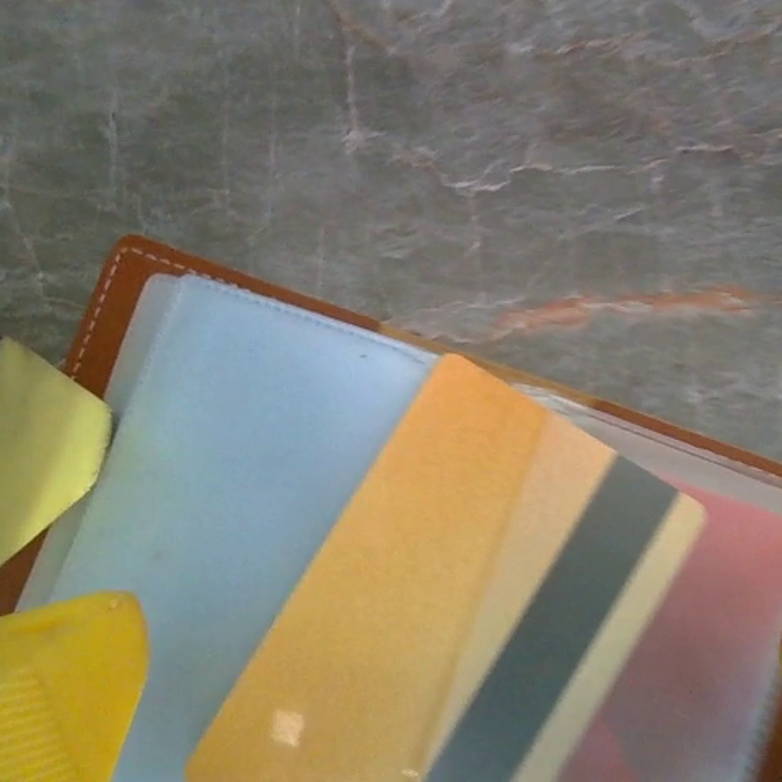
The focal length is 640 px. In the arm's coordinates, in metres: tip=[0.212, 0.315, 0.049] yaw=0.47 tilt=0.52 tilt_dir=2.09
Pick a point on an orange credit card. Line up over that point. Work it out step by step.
Orange credit card: at (409, 571)
Where the gripper would land: (469, 592)
Gap right in the image ≈ -0.011 m
Gap up in the image ≈ 0.003 m
Image right, in the arm's axes = (cos(yaw), sin(yaw)) = (cos(0.47), sin(0.47)) = (0.892, 0.453)
Image up, in the arm's axes = (-sin(yaw), cos(yaw)) = (-0.453, 0.892)
Move = gap right * image right + gap up * image up = -0.011 * (0.892, 0.453) + 0.003 * (-0.453, 0.892) = (-0.011, -0.002) m
Goal = tip + move = (0.212, 0.315) + (-0.011, -0.002) = (0.201, 0.313) m
Length of the move = sqrt((-0.011)^2 + (-0.002)^2) = 0.011 m
Lined up before the move (within 0.02 m)? 0.011 < 0.02, so yes
